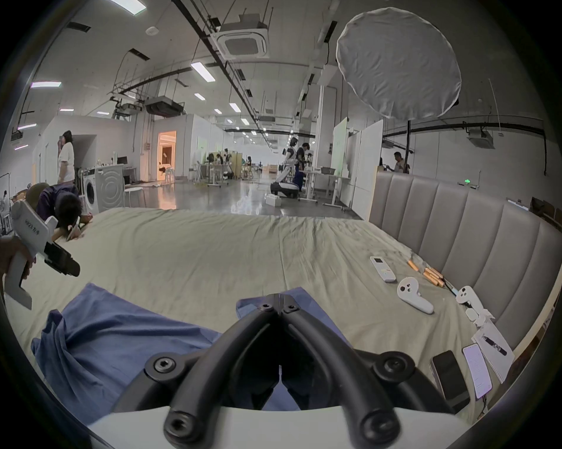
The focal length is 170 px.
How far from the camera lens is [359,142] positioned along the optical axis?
2972 mm

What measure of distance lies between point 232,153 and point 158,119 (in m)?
4.073

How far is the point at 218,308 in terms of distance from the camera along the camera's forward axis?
0.311 metres

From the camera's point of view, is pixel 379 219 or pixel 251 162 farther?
pixel 251 162

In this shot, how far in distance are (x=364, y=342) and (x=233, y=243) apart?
51.5 centimetres

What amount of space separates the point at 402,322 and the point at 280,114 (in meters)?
8.232

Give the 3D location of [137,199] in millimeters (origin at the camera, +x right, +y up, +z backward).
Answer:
(-2219, 383, -1945)

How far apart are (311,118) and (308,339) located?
25.726 ft

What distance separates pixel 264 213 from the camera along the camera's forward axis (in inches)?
109.01

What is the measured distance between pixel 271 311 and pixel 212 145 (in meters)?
7.866

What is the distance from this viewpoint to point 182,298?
1.020 feet

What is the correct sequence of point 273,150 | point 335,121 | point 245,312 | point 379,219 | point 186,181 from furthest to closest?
point 273,150
point 186,181
point 335,121
point 379,219
point 245,312

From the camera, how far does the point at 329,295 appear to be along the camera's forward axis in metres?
0.379

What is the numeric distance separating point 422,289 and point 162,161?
869.7 centimetres

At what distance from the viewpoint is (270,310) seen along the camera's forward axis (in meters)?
0.086

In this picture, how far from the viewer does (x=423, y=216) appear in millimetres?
553

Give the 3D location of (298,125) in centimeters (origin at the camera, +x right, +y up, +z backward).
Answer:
(78.1, 428.7, -643.9)

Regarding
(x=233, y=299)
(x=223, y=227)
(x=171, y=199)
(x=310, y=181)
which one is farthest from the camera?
(x=310, y=181)

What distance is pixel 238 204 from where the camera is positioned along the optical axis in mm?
3290

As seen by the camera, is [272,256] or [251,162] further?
[251,162]

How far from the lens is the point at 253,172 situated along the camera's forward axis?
21.791ft

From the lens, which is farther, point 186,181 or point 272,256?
point 186,181

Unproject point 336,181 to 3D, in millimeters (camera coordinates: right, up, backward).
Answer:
(1425, 1114, -4064)
